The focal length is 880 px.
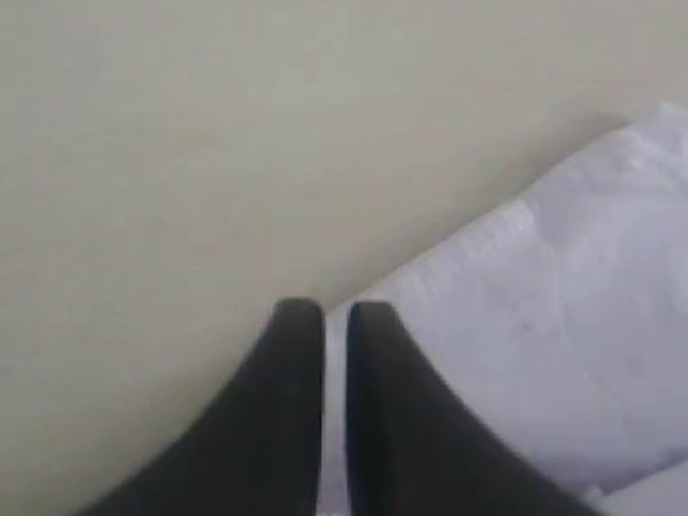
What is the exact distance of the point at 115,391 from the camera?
202 millimetres

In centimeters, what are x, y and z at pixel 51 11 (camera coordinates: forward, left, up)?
(21.2, 7.1, 6.0)

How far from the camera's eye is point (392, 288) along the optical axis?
8.54 inches

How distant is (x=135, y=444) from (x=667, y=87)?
173mm

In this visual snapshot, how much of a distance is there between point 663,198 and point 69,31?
16.1 cm

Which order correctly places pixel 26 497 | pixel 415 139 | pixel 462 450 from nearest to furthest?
pixel 462 450, pixel 26 497, pixel 415 139

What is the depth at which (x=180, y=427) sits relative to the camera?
204mm

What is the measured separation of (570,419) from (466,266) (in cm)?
4.6

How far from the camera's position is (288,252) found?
0.711ft

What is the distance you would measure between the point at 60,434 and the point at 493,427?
10.0 centimetres

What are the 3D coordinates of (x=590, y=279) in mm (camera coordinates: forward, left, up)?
(233, -65, -6)

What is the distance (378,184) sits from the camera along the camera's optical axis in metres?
0.224

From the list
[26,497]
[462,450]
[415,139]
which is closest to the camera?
[462,450]

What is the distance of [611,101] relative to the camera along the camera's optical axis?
0.808 ft

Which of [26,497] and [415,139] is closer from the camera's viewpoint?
[26,497]

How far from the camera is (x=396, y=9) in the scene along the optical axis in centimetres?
23.5

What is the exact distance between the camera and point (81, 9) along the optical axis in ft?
0.702

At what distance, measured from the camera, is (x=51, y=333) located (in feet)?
0.655

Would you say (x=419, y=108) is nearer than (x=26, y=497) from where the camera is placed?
No

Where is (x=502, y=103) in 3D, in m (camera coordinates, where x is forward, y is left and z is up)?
(0.237, -0.043, 0.042)

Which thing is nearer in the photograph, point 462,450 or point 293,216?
point 462,450

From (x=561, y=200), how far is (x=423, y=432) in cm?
16.1

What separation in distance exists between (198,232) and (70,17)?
0.201 ft
